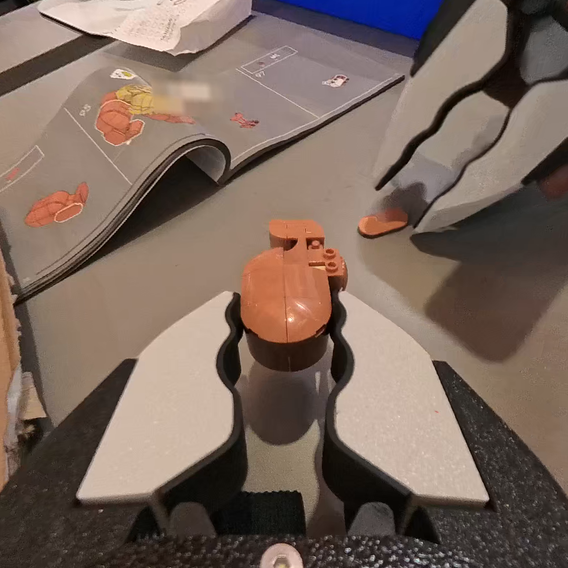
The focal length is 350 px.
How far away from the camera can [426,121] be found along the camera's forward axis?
0.632 feet

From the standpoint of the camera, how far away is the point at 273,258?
136 mm

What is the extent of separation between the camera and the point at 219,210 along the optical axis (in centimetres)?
25.0

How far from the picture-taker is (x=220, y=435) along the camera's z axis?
0.069 m

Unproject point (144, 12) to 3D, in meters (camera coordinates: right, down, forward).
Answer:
(-0.144, -0.276, 0.407)

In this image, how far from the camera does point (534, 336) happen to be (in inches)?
6.92

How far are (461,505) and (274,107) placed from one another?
12.35 inches

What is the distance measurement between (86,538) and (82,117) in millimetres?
294

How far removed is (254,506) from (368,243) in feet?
0.516

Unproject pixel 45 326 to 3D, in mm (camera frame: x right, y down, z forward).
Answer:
(-137, 26, 203)

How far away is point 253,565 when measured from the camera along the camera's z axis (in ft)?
0.147

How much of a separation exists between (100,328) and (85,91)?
190 mm

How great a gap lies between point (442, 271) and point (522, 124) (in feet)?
0.250

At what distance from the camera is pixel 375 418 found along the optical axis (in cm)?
7.3

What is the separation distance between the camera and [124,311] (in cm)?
20.5

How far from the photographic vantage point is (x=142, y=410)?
0.246 ft

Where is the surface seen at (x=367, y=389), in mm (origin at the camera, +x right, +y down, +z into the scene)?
(20, 25, 81)
